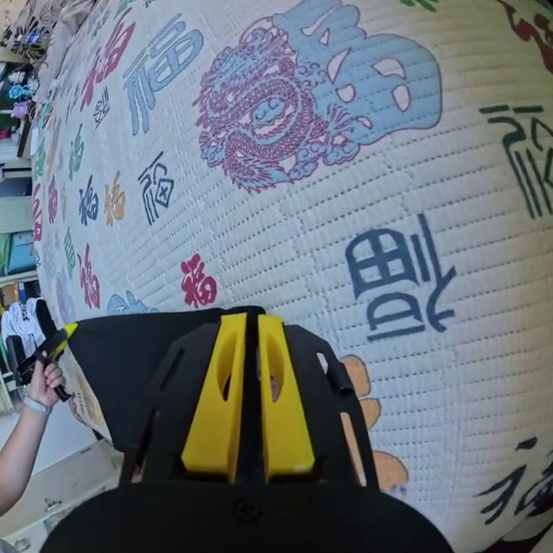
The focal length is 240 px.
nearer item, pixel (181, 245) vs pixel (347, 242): pixel (347, 242)
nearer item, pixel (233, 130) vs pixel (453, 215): pixel (453, 215)
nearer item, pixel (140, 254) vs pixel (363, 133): pixel (363, 133)
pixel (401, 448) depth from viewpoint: 129 millimetres
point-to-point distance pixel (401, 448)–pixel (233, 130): 256 millimetres
